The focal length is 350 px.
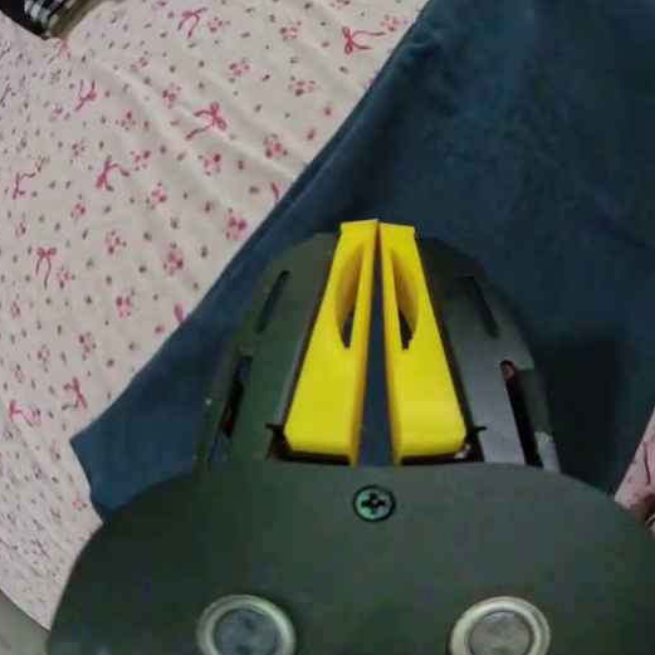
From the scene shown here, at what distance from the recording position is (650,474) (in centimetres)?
20.7

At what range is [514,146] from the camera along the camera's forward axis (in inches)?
6.87

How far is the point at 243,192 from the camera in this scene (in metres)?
0.221

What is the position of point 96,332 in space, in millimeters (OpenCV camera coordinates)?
(-176, 13, 245)

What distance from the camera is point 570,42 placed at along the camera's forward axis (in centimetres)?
16.6

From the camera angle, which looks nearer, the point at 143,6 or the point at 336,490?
the point at 336,490

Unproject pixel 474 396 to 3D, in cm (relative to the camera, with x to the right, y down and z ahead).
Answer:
(3.0, 1.6, 7.1)

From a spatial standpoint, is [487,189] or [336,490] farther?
[487,189]

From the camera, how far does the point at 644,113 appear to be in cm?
16.3

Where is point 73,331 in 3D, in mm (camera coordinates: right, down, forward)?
(-202, 15, 248)

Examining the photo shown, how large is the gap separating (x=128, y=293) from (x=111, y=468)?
0.123m

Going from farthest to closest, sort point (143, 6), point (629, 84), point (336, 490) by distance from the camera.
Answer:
point (143, 6)
point (629, 84)
point (336, 490)

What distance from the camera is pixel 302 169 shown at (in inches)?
8.43

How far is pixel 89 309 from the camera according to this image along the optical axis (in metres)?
0.244

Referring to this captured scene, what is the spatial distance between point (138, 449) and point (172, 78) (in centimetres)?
27.1

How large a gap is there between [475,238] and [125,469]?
271 mm

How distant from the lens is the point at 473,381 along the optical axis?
7.3cm

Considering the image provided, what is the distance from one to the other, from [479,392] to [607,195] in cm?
20.3

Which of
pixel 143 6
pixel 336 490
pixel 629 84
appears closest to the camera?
pixel 336 490

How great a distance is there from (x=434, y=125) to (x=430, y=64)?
0.050 meters

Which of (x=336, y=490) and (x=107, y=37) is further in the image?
(x=107, y=37)

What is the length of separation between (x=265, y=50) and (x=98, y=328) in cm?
24.5

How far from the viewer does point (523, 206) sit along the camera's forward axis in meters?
0.180
